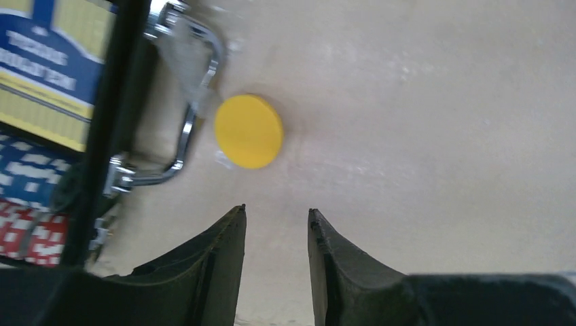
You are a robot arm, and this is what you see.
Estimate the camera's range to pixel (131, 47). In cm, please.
15.2 cm or so.

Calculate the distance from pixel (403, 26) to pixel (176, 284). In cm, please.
That's roughly 19.4 cm.

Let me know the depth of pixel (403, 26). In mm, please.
Approximately 185 mm.

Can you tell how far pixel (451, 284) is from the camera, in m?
Maybe 0.033 m.

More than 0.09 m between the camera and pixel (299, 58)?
yes

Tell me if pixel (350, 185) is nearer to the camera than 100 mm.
no

